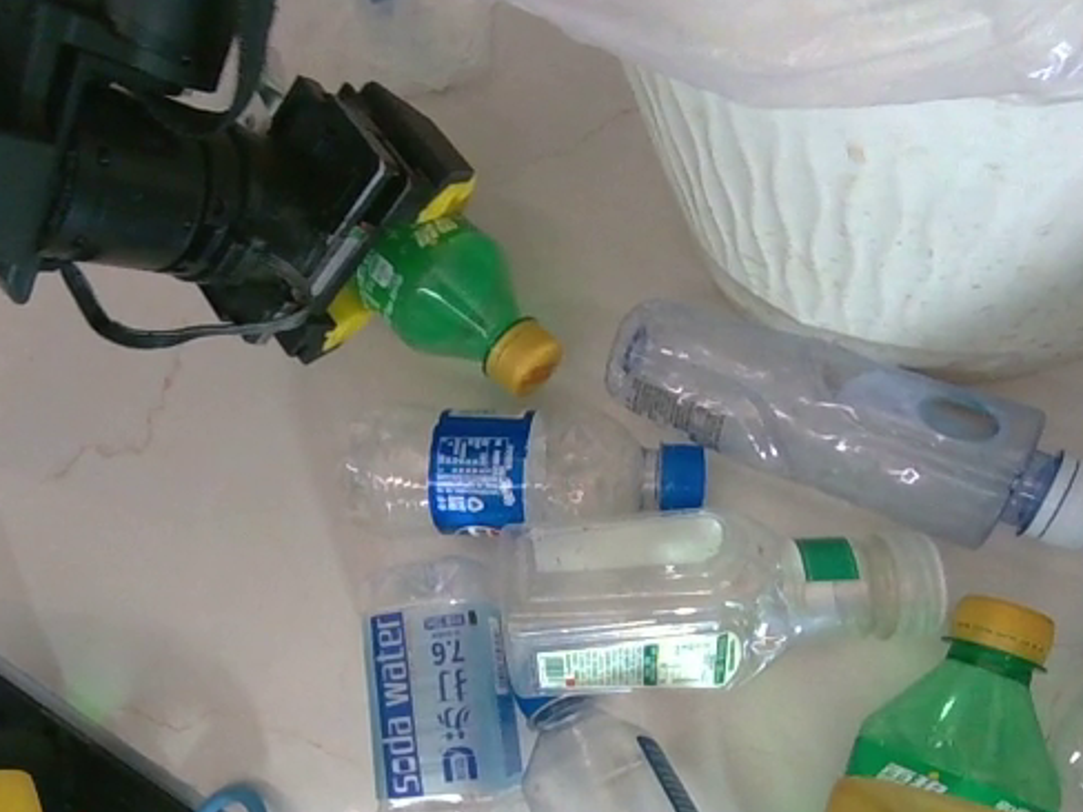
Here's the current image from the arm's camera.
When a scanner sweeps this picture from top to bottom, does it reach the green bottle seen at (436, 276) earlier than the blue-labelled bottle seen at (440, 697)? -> Yes.
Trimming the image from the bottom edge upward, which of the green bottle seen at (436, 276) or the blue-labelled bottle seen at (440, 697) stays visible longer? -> The green bottle.
